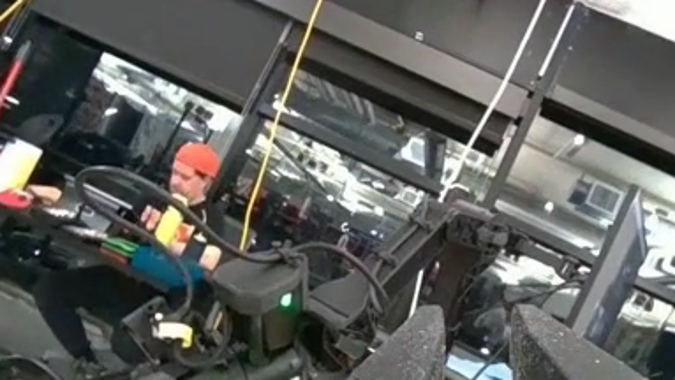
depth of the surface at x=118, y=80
3.63 m.
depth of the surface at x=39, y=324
3.06 m.
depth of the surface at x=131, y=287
2.37 m.
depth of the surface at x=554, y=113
3.58 m.
